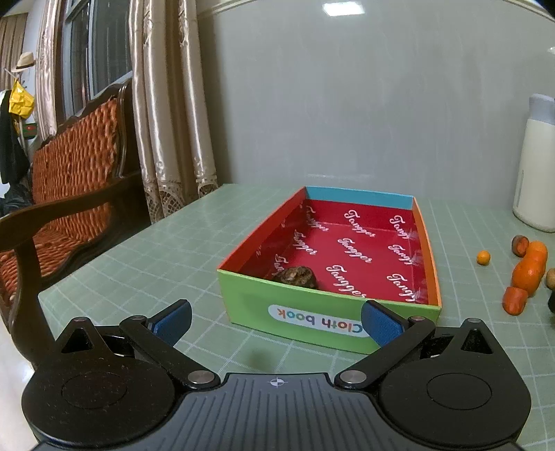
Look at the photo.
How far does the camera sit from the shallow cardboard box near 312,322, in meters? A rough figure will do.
0.18 m.
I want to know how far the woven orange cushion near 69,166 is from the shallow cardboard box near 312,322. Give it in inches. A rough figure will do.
49 in.
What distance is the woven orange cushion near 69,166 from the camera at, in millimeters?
867 mm.
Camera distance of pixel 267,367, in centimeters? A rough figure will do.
18 cm.
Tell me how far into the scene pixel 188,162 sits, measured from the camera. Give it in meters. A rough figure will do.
0.67 m.
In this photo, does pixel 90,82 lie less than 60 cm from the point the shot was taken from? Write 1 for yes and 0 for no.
0
